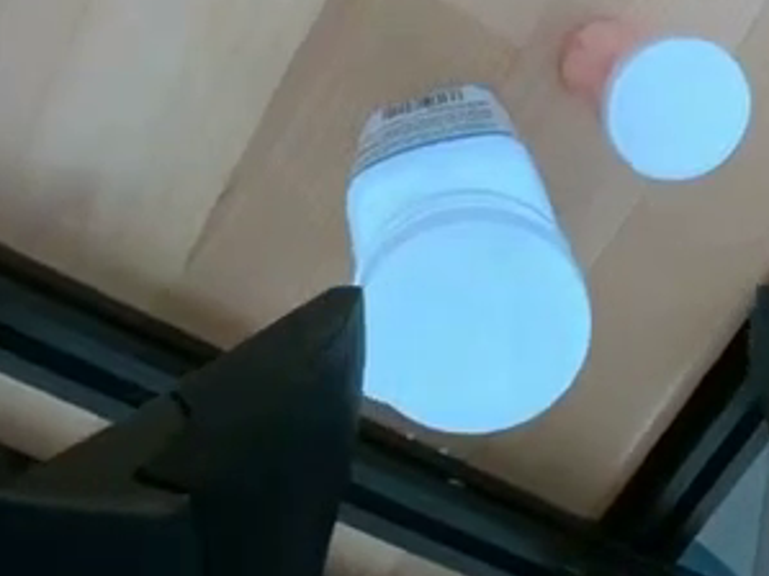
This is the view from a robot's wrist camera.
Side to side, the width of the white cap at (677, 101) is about 26 mm.
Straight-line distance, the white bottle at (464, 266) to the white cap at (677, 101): 49 mm.
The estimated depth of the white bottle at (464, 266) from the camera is 131 mm.
